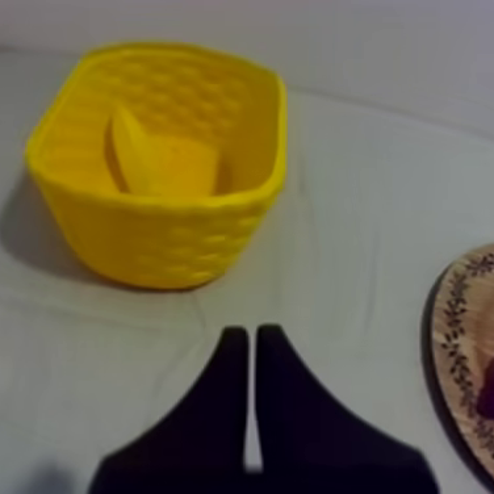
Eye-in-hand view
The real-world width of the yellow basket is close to 18.4cm.
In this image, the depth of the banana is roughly 50.4cm.
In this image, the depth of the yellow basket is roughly 36.0cm.
